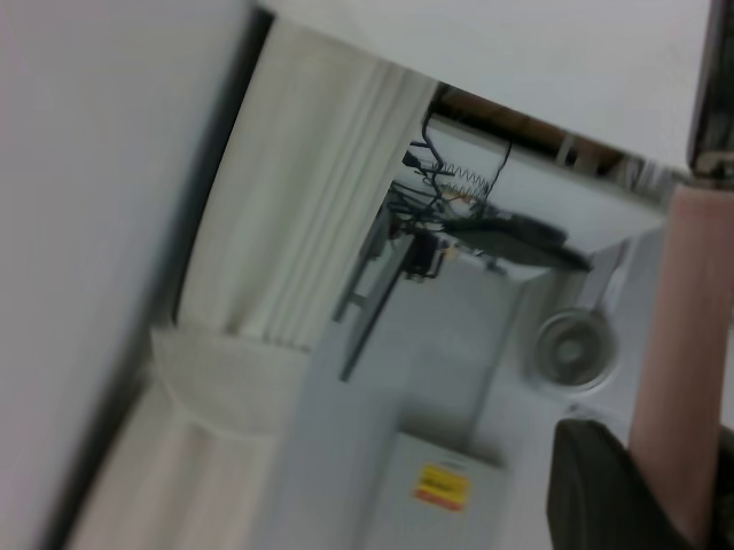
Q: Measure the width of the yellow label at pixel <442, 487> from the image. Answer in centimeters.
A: The yellow label at pixel <442, 487>: about 18.9 centimeters.
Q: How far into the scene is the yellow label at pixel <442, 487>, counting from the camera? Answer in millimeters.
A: Roughly 2669 millimeters from the viewpoint.
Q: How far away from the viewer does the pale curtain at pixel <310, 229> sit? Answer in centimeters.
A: About 79.5 centimeters.
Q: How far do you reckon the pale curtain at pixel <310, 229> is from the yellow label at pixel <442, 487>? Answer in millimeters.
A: Around 2090 millimeters.
